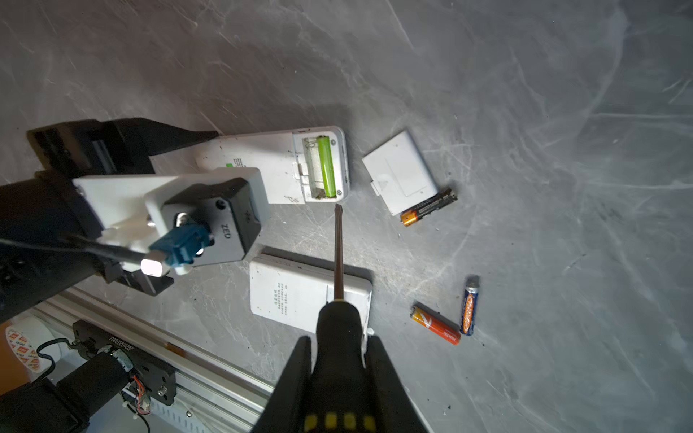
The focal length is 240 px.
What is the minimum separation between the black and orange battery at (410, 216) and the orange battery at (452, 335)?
7.1 centimetres
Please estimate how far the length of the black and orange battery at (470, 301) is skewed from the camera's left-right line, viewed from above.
88 degrees
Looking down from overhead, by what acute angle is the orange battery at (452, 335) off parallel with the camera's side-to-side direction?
25 degrees
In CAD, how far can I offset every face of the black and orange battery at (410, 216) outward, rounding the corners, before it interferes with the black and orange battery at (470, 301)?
6.1 centimetres
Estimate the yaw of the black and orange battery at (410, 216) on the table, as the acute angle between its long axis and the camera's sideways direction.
34 degrees
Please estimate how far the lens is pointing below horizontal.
67 degrees
